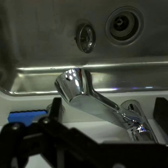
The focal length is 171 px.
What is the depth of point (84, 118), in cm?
51.4
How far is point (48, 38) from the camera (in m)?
0.519
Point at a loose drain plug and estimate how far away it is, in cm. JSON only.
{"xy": [86, 38], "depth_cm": 50.2}
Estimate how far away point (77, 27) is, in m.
0.503
